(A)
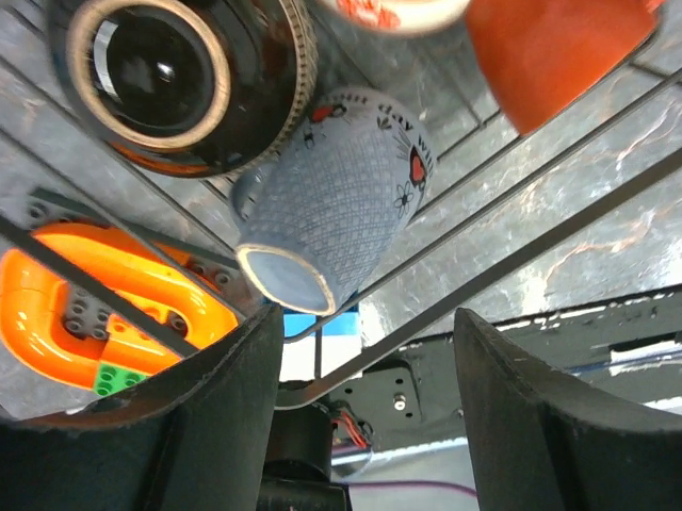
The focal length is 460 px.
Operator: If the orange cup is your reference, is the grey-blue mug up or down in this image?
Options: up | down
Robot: down
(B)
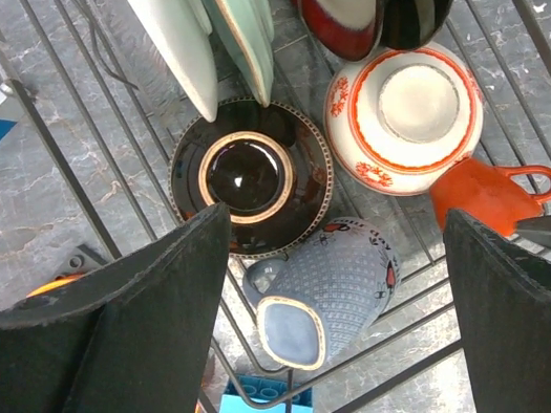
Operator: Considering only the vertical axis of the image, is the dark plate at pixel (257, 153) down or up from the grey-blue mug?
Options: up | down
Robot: up
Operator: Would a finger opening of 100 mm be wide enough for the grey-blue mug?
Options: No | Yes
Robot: Yes
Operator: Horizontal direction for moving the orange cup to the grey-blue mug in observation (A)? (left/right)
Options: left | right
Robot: left
